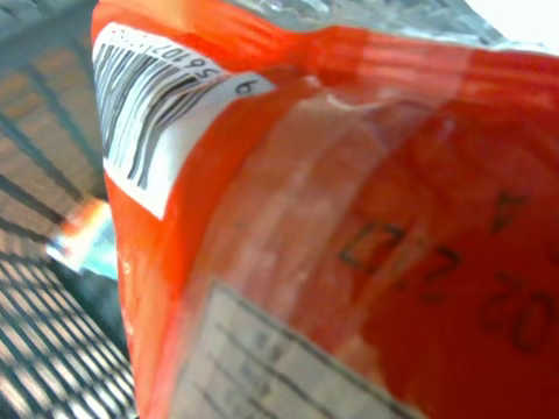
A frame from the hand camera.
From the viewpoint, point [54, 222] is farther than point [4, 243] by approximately 73 mm.
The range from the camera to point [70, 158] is 373 mm.
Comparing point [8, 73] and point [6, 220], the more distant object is point [6, 220].
